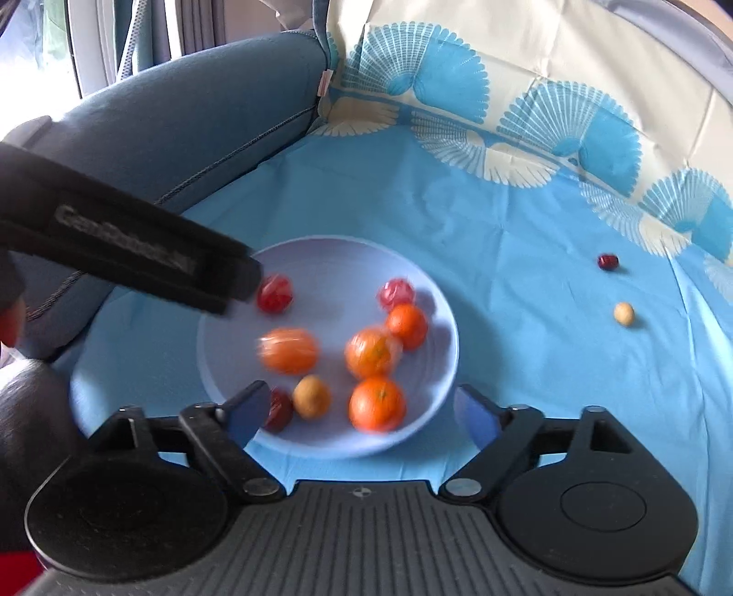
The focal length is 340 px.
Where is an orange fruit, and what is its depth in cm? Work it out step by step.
Location: (378, 408)
Edges: (348, 404), (406, 404)
Size in the image = 406 - 348 = 58 px
Actual size: about 3.8 cm
Distance = focal length * actual size / size in the image = 340 * 3.8 / 58 = 22.3 cm
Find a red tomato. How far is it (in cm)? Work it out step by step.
Location: (276, 288)
Edges: (274, 274), (274, 313)
Size in the image = 313 - 274 = 39 px
Actual size: about 3.2 cm
Distance = focal length * actual size / size in the image = 340 * 3.2 / 39 = 27.9 cm
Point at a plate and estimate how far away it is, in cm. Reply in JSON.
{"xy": [337, 276], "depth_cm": 30.7}
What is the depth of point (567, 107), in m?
0.42
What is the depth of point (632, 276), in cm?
36.3
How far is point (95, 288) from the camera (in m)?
0.25
